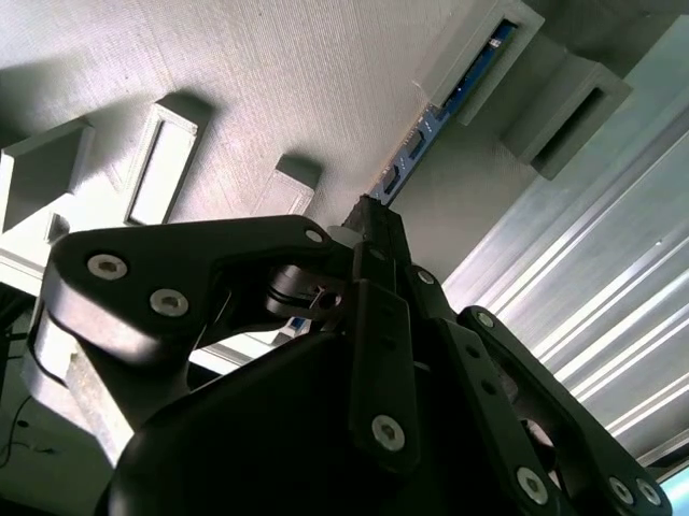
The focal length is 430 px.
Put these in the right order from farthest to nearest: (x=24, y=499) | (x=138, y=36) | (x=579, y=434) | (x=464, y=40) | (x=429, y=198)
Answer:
(x=24, y=499) → (x=429, y=198) → (x=138, y=36) → (x=464, y=40) → (x=579, y=434)

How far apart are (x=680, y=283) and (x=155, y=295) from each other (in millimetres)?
227

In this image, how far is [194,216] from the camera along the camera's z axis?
0.182 metres

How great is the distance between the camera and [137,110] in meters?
0.159

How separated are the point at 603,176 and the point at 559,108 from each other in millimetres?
58

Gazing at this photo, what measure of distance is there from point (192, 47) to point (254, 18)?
2.4 cm

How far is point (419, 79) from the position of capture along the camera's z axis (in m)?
0.146

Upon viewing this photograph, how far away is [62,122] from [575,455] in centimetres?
19.8

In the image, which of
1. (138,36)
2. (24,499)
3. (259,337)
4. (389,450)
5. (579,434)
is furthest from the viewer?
(24,499)

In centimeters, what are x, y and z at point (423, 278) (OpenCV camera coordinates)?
(2.4, 0.7, 12.8)

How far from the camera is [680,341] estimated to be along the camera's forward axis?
21.5cm

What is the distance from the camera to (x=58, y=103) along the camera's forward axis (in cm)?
16.0

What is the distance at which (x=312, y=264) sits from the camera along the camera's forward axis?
0.111m

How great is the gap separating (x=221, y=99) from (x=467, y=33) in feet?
0.287

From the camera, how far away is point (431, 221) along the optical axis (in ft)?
0.588

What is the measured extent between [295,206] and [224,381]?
102mm

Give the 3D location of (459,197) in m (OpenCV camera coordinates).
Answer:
(0.047, -0.023, 0.173)

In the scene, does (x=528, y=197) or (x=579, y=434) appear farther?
(x=528, y=197)

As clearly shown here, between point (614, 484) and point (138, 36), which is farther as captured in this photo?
point (138, 36)

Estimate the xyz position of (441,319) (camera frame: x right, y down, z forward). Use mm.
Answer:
(24, 16, 104)

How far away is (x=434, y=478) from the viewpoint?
6.8cm

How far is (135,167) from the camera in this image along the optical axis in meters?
0.159

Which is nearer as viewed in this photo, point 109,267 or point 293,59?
point 109,267
